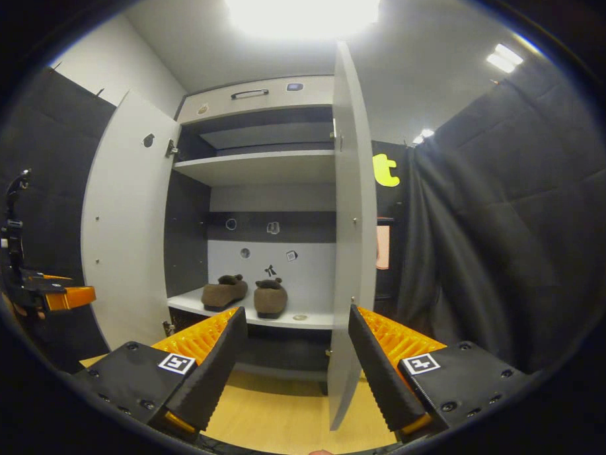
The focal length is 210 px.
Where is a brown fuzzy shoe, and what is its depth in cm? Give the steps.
Location: (269, 293)
Edges: (254, 299), (287, 297)
Apparent size = sqrt((287 - 254)^2 + (299 - 297)^2) = 33 px
Physical size: about 7.9 cm
Depth = focal length * physical size / apparent size = 210 * 7.9 / 33 = 50.3 cm
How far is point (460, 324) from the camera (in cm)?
62.3
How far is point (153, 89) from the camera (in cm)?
40.5
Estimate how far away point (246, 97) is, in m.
0.528
